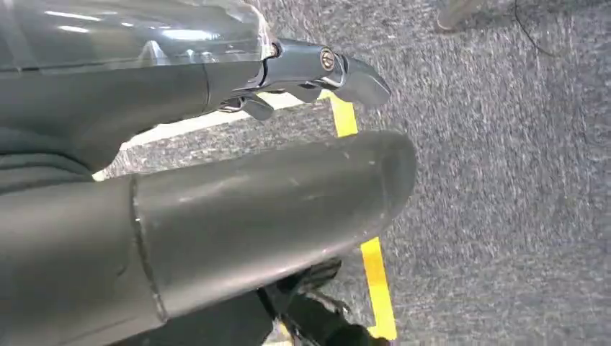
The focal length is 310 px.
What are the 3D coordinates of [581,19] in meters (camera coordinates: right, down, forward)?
(0.644, -0.369, 0.728)

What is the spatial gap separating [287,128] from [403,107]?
0.284m

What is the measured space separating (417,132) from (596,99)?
0.444 metres

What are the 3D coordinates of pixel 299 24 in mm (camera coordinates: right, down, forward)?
(-27, -355, 726)

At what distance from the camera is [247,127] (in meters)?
0.745

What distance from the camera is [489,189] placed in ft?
2.481

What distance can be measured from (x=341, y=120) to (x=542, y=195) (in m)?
0.534

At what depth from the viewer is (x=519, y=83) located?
0.737m

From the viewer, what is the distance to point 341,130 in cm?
74.7

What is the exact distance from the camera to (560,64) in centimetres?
73.5

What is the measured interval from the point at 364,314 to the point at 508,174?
0.500 meters

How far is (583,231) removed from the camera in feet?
2.512

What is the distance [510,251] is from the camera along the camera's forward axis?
2.520 feet

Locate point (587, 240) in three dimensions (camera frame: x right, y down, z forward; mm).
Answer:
(696, 165, 767)

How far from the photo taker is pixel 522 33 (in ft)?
2.389

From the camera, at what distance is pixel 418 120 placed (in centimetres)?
74.3

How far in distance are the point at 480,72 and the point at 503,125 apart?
0.140 meters

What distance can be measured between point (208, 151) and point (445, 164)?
578 mm
